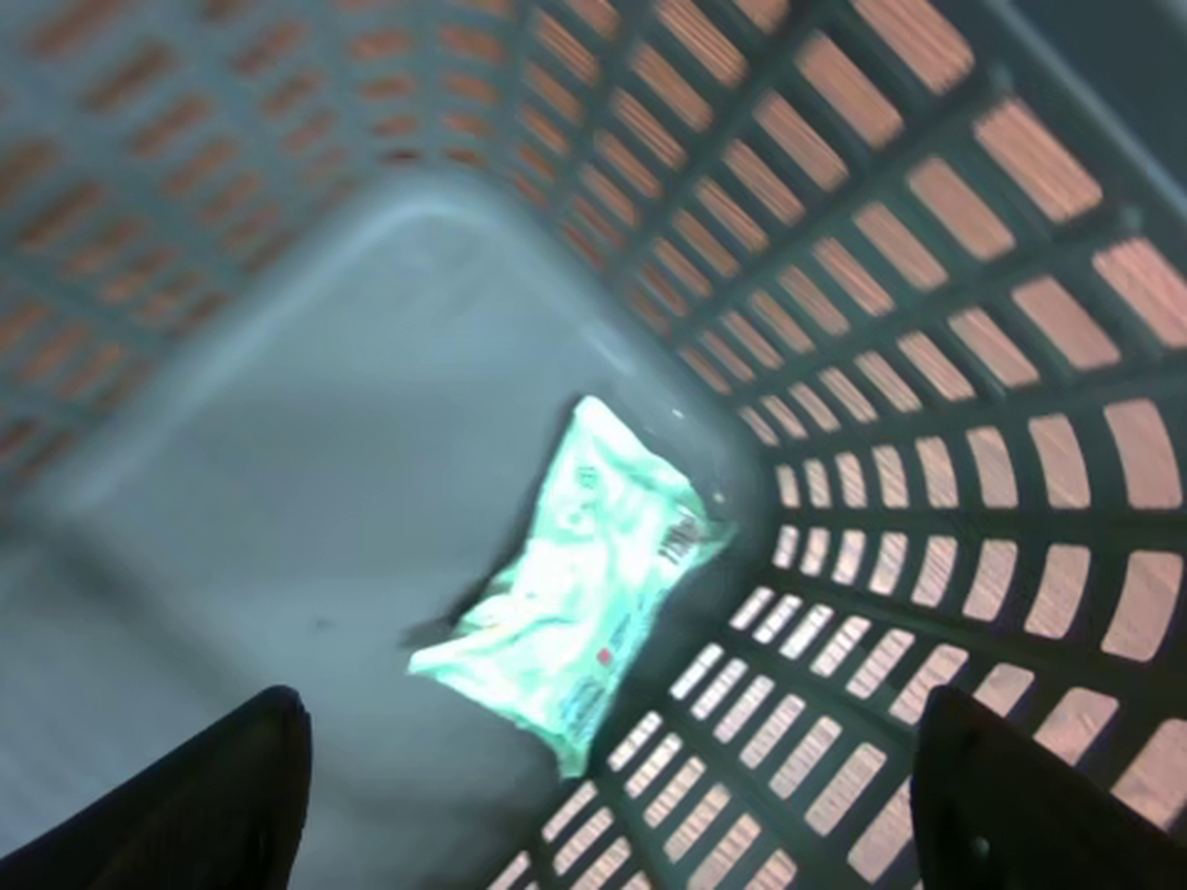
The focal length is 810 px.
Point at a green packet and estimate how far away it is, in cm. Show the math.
Position in the image: (535, 656)
Opposite edges: (499, 712), (664, 460)
Span in pixels = sqrt((664 - 499)^2 + (712 - 460)^2) = 301 px
Real span: about 12.0 cm
Depth = focal length * real span / span in pixels = 810 * 12.0 / 301 = 32.3 cm
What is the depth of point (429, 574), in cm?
33.1
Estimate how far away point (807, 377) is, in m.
0.27
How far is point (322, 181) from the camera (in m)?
0.29
